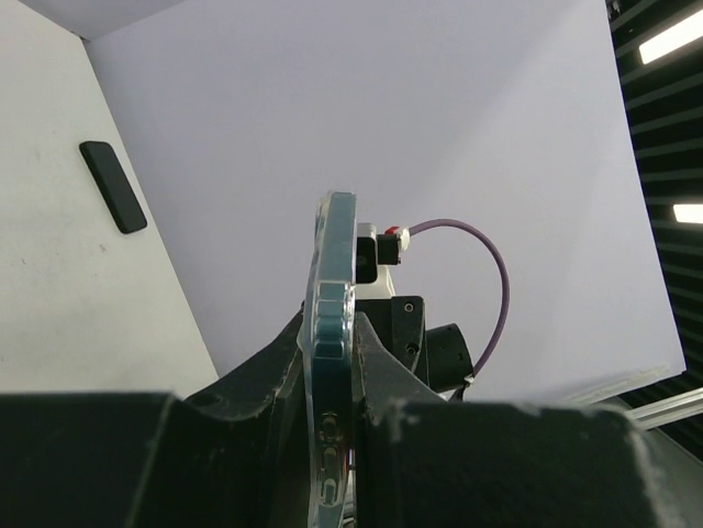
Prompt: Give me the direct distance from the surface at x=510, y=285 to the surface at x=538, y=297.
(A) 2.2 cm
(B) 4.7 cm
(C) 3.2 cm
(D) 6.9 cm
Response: D

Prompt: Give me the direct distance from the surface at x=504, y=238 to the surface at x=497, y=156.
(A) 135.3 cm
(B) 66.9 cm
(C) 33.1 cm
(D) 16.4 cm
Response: D

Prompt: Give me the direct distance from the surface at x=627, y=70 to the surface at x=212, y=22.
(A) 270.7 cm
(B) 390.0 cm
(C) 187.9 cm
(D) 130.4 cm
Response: A

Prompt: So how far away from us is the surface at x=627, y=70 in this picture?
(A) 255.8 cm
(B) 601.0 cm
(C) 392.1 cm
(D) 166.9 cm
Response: A

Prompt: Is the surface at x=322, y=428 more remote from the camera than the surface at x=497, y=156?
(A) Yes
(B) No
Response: B

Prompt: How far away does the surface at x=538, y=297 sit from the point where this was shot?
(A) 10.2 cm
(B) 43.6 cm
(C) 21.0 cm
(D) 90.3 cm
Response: D

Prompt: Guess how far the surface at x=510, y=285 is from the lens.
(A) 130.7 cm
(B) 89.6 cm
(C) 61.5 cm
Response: B

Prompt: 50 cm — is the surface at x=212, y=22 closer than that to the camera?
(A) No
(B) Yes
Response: A

